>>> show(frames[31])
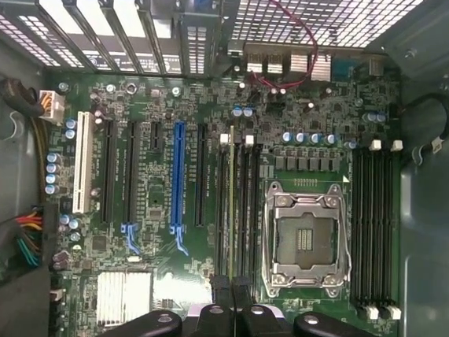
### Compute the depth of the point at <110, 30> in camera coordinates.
around 19.8 centimetres

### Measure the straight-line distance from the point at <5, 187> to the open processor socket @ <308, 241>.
around 25.2 centimetres

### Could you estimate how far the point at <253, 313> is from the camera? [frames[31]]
around 10.0 centimetres

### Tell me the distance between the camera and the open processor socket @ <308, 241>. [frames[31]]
around 28.3 centimetres

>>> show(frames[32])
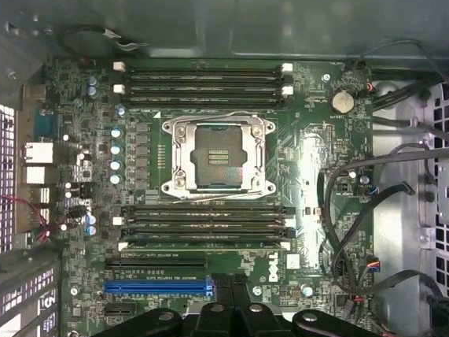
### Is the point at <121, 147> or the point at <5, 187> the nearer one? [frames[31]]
the point at <5, 187>

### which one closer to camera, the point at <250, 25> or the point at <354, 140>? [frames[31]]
the point at <250, 25>

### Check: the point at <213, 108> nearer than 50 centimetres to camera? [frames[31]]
yep

